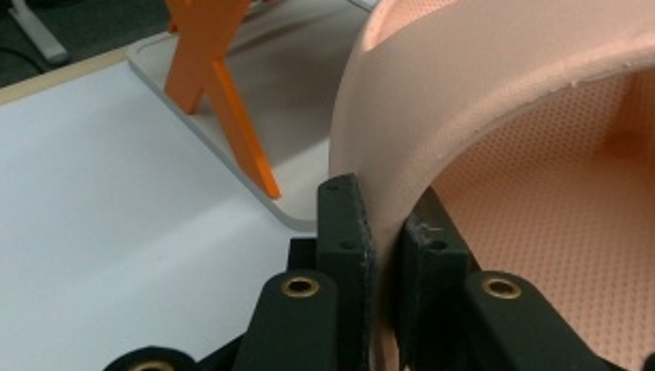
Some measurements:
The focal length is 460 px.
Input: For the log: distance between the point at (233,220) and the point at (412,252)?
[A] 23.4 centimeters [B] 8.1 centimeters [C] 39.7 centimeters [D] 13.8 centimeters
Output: [A] 23.4 centimeters
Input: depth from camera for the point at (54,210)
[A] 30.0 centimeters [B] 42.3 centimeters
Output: [A] 30.0 centimeters
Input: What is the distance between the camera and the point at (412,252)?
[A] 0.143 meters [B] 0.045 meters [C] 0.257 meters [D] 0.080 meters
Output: [D] 0.080 meters
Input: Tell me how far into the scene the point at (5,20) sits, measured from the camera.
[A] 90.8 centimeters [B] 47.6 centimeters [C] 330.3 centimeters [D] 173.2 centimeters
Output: [D] 173.2 centimeters
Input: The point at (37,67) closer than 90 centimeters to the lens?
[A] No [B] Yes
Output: [A] No
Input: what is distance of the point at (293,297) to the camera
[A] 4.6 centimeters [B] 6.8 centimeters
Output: [B] 6.8 centimeters
